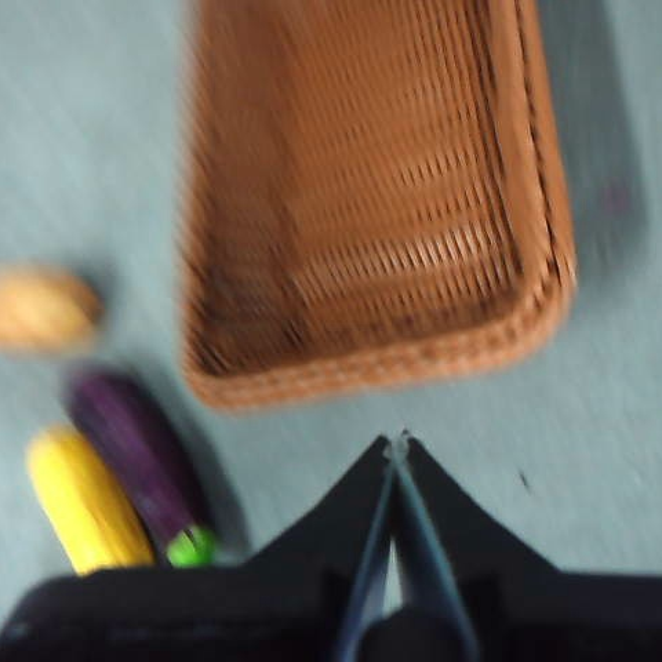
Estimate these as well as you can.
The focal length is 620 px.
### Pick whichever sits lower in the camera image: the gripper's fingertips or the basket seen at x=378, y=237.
The gripper's fingertips are lower in the camera image.

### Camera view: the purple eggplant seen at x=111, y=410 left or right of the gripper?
Relative to the end effector, the purple eggplant seen at x=111, y=410 falls on the left.

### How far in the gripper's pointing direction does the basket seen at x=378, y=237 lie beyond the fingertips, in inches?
Measured along the approach axis, the fingertips are short of the basket seen at x=378, y=237 by 7.9 inches.

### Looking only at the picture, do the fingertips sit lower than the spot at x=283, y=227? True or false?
True.

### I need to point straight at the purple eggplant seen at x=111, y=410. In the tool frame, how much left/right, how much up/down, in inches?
The in-plane displacement from the gripper axis to the purple eggplant seen at x=111, y=410 amounts to 6.9 inches left and 4.4 inches down.

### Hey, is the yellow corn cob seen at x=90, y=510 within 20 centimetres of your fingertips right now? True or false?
False.

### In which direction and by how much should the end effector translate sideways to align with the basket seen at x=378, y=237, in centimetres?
Measured left/right from the fingertips, the basket seen at x=378, y=237 sits 1.2 centimetres left.

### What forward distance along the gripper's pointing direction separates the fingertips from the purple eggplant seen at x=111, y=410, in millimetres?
Projected onto the approach axis, the distance from the fingertips to the purple eggplant seen at x=111, y=410 comes to 221 millimetres.

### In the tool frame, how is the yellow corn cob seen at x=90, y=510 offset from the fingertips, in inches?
The hand-frame displacement from the fingertips to the yellow corn cob seen at x=90, y=510 is 6.9 inches left, 6.0 inches down and 7.0 inches forward.

